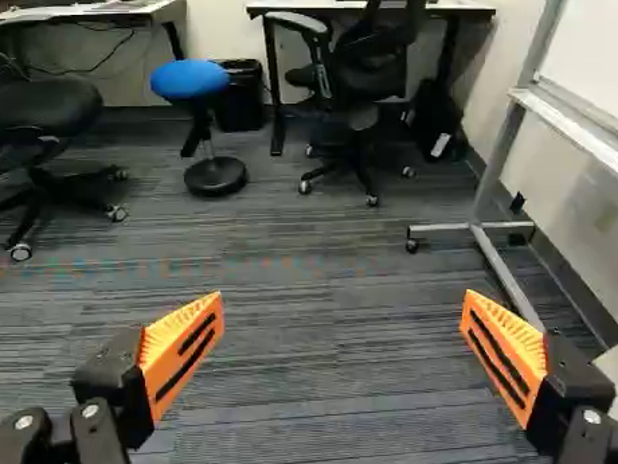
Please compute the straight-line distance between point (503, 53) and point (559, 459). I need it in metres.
1.927 m
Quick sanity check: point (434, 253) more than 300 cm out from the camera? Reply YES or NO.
NO
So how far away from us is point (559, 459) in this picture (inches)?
3.3 in
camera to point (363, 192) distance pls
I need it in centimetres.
170.7 cm
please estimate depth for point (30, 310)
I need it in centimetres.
123.4 cm
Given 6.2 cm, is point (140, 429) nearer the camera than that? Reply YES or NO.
NO
